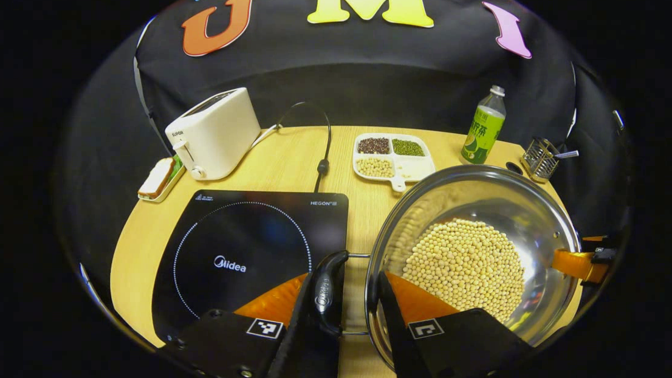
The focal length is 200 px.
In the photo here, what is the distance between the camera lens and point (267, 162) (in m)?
0.38

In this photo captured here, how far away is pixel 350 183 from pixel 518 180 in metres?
0.25

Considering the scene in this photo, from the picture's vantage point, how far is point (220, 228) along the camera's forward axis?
0.701 feet

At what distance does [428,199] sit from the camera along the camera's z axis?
16.5 centimetres

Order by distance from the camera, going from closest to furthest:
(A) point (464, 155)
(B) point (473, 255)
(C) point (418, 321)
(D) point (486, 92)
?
(C) point (418, 321) → (B) point (473, 255) → (A) point (464, 155) → (D) point (486, 92)

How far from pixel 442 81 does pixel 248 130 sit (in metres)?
0.53

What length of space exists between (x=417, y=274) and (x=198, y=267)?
245mm

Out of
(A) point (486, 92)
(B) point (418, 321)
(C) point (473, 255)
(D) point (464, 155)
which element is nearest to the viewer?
(B) point (418, 321)

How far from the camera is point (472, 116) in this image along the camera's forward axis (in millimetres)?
467

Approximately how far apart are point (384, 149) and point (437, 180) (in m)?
0.21

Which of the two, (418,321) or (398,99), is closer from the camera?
(418,321)

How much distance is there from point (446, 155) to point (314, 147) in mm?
275

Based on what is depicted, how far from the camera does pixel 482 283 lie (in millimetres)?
133

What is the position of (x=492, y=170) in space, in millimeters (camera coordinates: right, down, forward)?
(163, -24, 155)

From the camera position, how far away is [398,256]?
6.53 inches

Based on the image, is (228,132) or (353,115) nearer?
(228,132)

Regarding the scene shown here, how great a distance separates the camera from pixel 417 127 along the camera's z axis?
530 millimetres

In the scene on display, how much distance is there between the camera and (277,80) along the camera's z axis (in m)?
0.44

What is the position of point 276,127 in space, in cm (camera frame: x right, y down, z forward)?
(-16.0, -18.3, 47.4)

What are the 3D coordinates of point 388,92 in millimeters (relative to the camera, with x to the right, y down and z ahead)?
(138, -301, 457)

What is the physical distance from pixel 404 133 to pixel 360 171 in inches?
7.45

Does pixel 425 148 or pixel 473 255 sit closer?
pixel 473 255

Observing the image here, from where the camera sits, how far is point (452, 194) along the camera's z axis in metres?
0.17
